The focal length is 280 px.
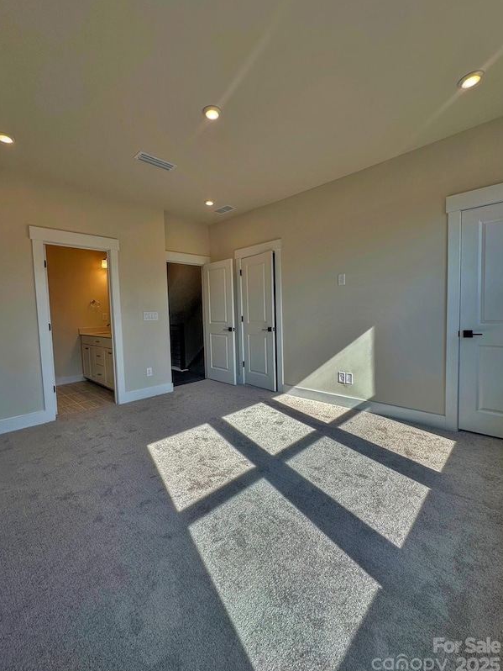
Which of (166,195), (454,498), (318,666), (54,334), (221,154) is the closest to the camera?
(318,666)

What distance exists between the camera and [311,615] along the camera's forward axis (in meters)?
1.18

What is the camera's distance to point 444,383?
280 centimetres

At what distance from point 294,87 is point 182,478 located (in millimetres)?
2914

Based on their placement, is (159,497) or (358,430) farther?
(358,430)

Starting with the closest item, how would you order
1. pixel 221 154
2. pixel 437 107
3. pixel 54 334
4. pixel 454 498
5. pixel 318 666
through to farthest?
1. pixel 318 666
2. pixel 454 498
3. pixel 437 107
4. pixel 221 154
5. pixel 54 334

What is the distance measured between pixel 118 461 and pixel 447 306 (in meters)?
3.28

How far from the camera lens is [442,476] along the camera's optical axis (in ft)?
6.79

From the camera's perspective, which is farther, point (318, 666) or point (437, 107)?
point (437, 107)

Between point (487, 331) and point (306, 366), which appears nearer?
point (487, 331)

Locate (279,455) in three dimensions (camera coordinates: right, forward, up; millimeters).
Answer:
(233, 2431, -1003)

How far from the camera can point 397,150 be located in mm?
2780

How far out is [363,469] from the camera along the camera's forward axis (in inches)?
85.8

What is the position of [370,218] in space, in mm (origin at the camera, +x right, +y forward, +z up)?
(1326, 3138, 1311)

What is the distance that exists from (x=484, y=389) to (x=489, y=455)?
0.58 metres

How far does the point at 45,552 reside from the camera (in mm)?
1533

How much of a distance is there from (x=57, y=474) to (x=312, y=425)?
90.8 inches

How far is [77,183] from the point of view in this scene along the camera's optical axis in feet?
10.8

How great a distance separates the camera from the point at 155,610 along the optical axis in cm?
122

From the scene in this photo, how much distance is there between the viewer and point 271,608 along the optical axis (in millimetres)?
1213

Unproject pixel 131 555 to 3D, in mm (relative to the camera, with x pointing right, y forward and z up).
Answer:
(-618, 1495, -1126)

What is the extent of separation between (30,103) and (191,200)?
206 cm

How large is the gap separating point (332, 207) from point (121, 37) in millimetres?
2572
